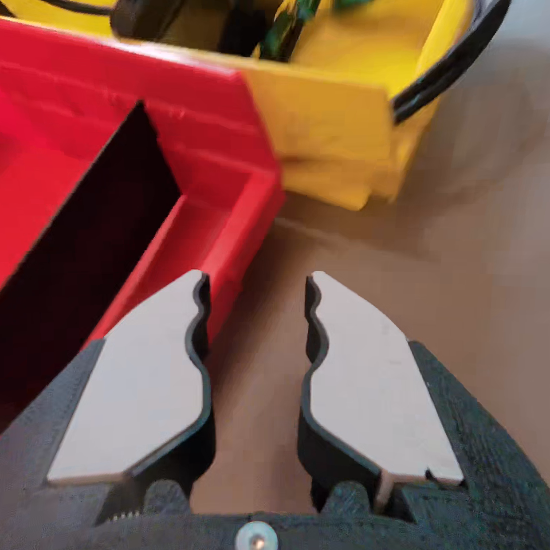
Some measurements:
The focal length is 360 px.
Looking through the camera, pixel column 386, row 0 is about 30.8 cm away.
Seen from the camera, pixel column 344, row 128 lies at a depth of 18.5 cm.
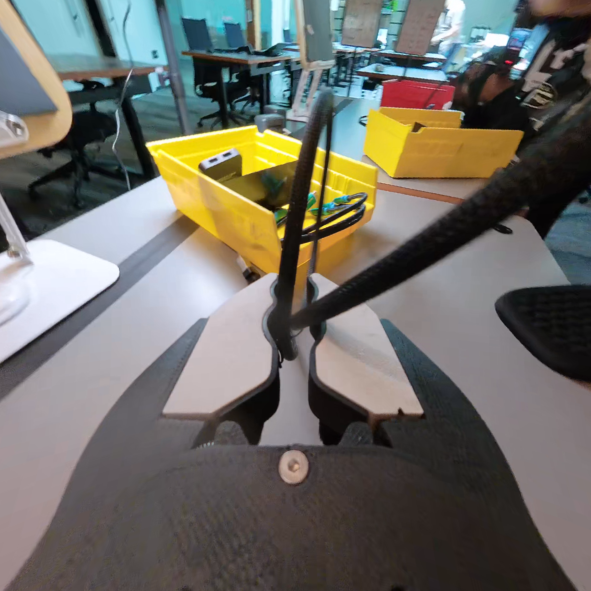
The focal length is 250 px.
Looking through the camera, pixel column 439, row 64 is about 294.8 cm away.
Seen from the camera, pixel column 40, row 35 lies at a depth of 316.2 cm.
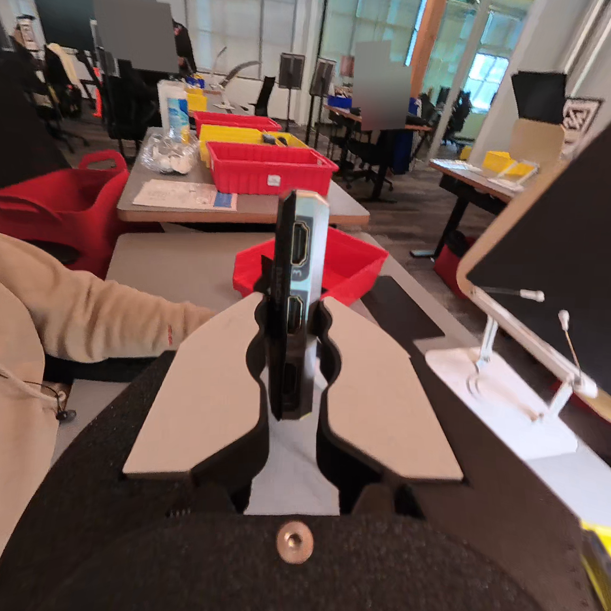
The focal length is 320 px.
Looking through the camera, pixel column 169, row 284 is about 70.1 cm away.
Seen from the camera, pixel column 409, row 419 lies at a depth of 7.5 cm.
